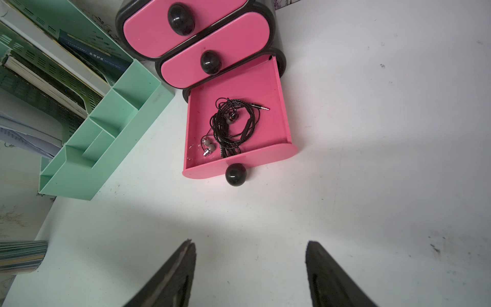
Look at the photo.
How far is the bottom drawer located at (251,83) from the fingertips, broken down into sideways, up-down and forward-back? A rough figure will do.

right by 6 mm, up by 52 mm and forward by 272 mm

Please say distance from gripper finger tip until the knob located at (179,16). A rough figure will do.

232 mm

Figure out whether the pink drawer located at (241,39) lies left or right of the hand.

left

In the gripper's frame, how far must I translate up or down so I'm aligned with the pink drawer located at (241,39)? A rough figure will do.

up by 113 mm

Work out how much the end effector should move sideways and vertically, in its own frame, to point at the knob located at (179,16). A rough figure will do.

left by 78 mm and up by 130 mm

